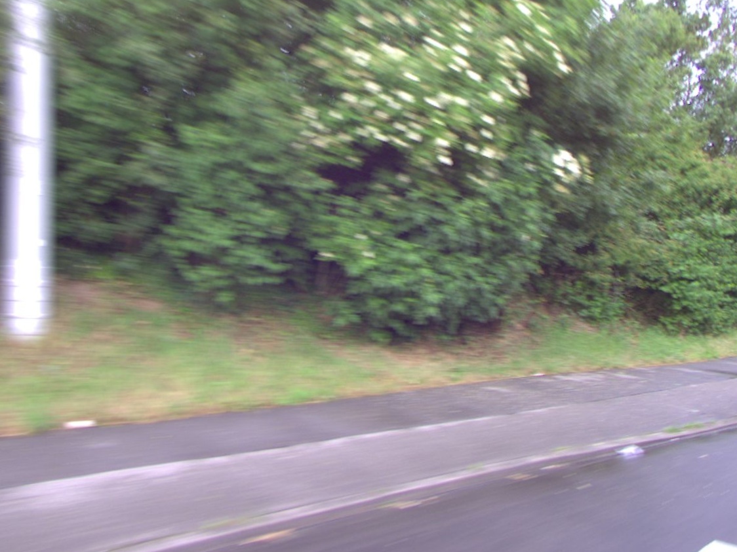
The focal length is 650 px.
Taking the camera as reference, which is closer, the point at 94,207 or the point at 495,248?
the point at 94,207

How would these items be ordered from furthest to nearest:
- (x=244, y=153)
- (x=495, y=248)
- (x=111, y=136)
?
(x=495, y=248) > (x=111, y=136) > (x=244, y=153)

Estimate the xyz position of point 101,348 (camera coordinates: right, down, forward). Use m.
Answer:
(-2.85, 0.75, 6.66)

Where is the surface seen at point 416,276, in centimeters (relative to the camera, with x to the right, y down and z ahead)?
(58, 1, 835)

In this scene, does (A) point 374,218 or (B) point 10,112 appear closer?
(B) point 10,112

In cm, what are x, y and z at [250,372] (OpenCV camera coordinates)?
(-128, 101, 695)

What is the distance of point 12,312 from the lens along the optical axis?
21.8ft

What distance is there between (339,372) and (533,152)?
4.04 meters

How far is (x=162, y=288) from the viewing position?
8109mm

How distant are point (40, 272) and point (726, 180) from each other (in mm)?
13318

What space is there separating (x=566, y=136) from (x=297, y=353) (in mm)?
5983

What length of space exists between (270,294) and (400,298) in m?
1.86

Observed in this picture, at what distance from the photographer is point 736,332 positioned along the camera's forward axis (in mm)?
15693

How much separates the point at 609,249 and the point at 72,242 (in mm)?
9550

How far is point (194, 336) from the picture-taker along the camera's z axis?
7.71 m

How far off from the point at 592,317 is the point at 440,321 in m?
4.93

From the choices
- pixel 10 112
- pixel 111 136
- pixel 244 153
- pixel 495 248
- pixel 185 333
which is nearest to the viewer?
pixel 10 112

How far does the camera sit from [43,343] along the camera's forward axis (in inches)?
258

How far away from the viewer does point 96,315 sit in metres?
7.29

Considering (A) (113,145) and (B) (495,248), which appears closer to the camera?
(A) (113,145)

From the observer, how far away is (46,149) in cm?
678

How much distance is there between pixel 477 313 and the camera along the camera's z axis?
34.0 ft

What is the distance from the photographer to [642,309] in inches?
576
